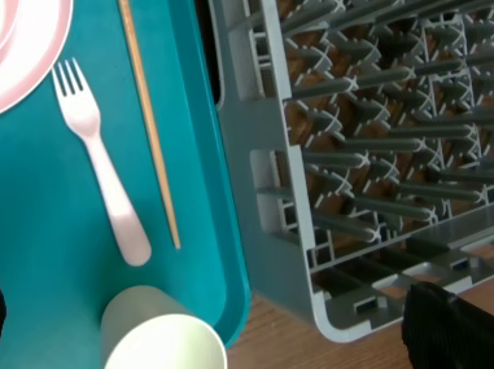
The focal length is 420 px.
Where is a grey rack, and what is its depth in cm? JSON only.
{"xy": [398, 52], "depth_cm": 38.8}
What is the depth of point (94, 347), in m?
0.314
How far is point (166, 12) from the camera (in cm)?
32.7
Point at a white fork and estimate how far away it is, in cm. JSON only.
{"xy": [78, 104], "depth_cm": 29.9}
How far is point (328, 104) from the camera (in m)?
0.362
